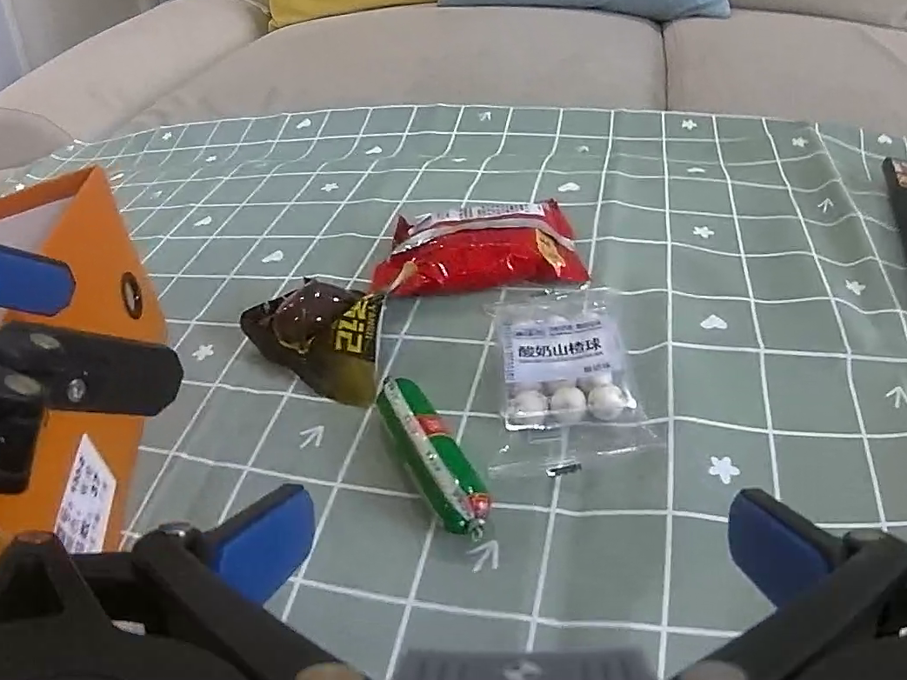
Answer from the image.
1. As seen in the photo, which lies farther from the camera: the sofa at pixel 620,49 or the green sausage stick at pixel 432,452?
the sofa
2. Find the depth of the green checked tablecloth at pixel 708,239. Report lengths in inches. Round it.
16 in
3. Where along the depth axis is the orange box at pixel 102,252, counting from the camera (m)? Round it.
0.28 m
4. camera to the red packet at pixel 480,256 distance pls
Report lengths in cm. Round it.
36 cm
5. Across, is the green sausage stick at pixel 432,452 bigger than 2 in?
no
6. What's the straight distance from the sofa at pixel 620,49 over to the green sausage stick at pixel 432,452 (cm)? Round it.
61 cm
